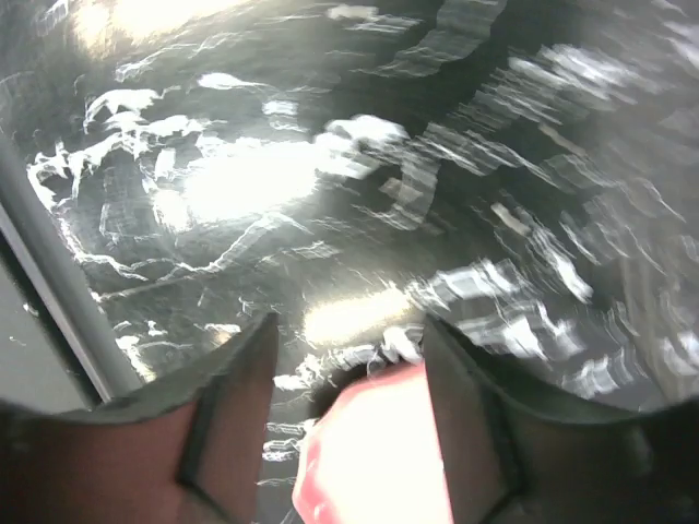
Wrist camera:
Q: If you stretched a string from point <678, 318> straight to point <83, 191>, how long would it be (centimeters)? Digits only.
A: 37.4
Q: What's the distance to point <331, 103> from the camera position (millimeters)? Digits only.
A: 229
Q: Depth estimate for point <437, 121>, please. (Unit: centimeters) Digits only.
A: 23.1
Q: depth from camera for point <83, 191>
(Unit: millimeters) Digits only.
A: 251
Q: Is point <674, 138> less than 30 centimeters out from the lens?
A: Yes
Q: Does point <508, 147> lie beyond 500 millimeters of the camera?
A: No
